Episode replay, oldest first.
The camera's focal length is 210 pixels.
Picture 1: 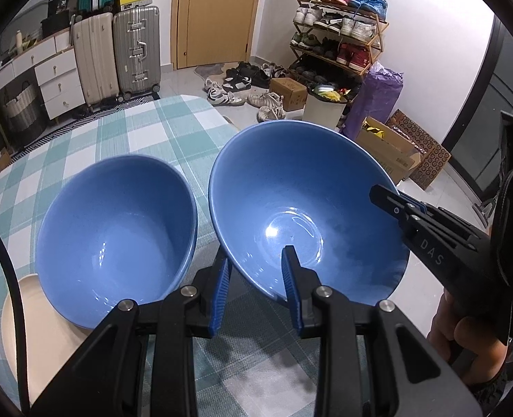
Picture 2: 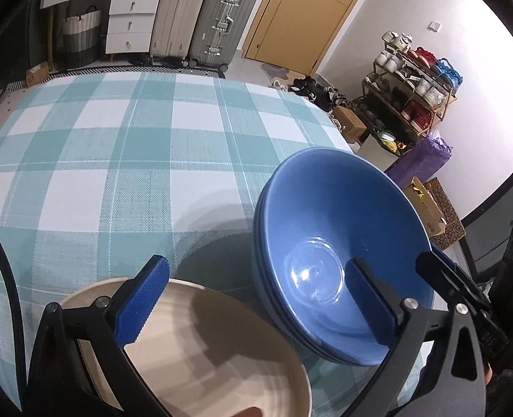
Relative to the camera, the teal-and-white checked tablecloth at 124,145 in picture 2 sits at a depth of 240mm.
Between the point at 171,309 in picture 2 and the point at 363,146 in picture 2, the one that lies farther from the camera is the point at 363,146 in picture 2.
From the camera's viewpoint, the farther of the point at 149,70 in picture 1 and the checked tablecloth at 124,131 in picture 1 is the point at 149,70 in picture 1.
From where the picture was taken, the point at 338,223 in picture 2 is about 201mm away.
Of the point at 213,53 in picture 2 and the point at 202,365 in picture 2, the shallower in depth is the point at 202,365 in picture 2.
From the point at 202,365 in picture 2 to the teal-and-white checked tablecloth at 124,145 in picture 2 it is 279mm.
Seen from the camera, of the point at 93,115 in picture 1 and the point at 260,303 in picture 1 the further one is the point at 93,115 in picture 1.
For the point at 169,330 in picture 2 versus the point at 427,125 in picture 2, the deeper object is the point at 427,125 in picture 2.
